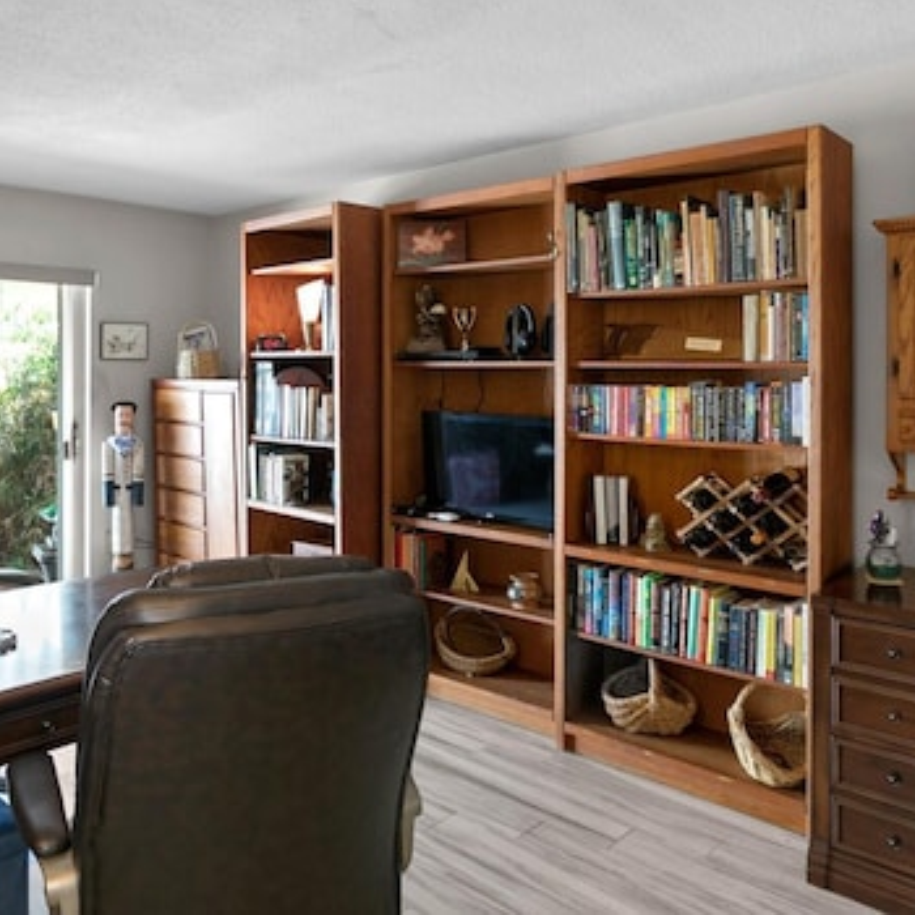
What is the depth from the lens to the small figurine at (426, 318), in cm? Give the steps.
Opposite edges: (431, 285), (421, 354)
Physical span across the view ≈ 32.5 cm
Span in the image = sqrt((431 - 421)^2 + (354 - 285)^2) = 70 px
Focal length ≈ 860 px
Depth = focal length * physical span / span in the image = 860 * 32.5 / 70 = 399.3 cm
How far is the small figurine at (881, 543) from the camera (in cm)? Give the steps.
Opposite edges: (882, 509), (882, 586)
Physical span across the view ≈ 23.1 cm
Span in the image = 586 - 509 = 77 px
Depth = focal length * physical span / span in the image = 860 * 23.1 / 77 = 258.0 cm
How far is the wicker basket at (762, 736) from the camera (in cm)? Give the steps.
Opposite edges: (768, 682), (768, 787)
Physical span across the view ≈ 36.1 cm
Span in the image = 787 - 682 = 105 px
Depth = focal length * physical span / span in the image = 860 * 36.1 / 105 = 295.7 cm
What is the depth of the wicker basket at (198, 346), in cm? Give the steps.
Opposite edges: (202, 321), (202, 378)
Physical span across the view ≈ 33.2 cm
Span in the image = 378 - 321 = 57 px
Depth = focal length * physical span / span in the image = 860 * 33.2 / 57 = 500.9 cm
